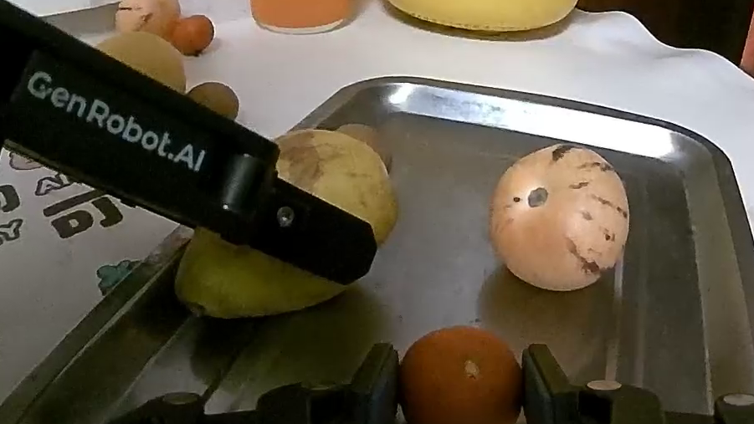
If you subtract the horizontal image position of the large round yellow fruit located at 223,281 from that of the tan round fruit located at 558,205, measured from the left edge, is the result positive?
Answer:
yes
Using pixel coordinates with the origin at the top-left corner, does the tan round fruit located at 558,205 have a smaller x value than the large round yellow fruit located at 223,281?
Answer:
no
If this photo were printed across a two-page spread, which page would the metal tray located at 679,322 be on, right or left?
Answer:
right
